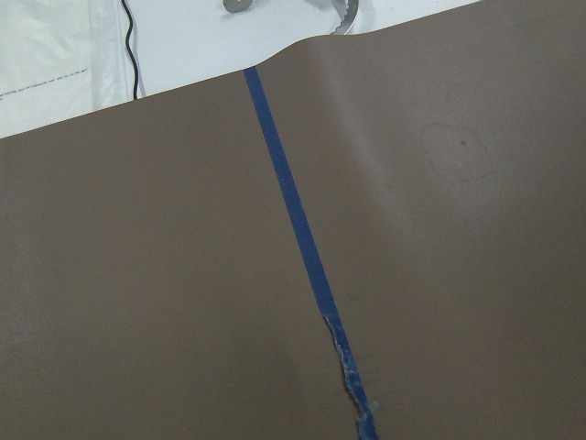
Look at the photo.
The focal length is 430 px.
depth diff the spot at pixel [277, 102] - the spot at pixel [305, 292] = 5.8cm
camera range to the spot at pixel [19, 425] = 24.0cm
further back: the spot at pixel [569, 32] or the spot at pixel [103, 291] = the spot at pixel [569, 32]
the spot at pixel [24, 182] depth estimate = 30.6cm
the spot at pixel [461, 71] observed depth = 31.0cm
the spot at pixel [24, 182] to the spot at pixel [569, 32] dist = 41.6cm
